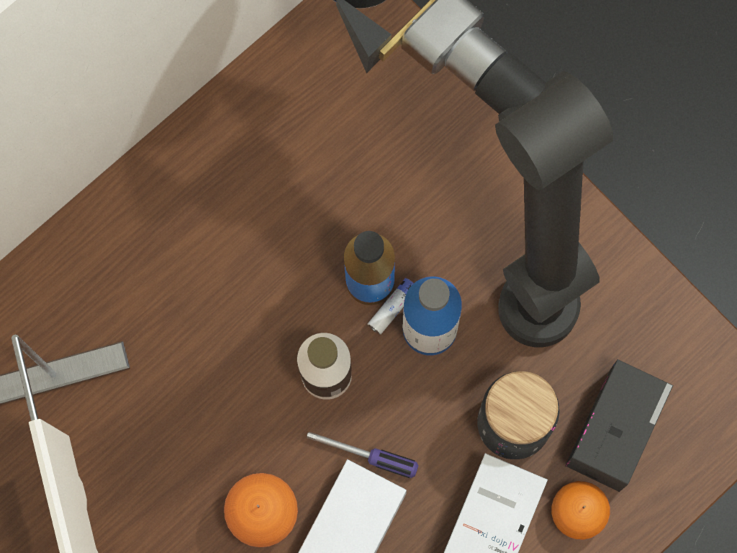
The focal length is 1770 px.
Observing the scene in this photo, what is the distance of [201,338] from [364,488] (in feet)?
0.805

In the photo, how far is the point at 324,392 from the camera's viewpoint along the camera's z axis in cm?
184.5

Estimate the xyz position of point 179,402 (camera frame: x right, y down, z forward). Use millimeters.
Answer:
(-202, 134, 1893)

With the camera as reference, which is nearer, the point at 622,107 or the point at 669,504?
the point at 669,504

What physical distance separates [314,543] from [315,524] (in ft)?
0.063

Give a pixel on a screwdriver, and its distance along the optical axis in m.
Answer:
(375, 457), 1.859 m

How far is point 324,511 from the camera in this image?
1.825 m

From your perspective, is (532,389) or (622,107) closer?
(532,389)

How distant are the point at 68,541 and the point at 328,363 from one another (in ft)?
1.023

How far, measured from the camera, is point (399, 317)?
6.271 ft

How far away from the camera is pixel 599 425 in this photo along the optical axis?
181.1 cm

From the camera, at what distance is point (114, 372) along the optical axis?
1894mm

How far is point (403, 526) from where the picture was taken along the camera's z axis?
6.105ft

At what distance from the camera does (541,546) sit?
185.5 centimetres

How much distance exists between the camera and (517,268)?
5.691 feet

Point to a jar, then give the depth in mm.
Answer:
(517, 415), 1770 mm

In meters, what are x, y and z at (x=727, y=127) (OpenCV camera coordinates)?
(0.529, -0.219, 2.614)

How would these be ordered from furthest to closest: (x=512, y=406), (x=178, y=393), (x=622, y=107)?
(x=622, y=107), (x=178, y=393), (x=512, y=406)

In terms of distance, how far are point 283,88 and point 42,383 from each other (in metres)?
0.418
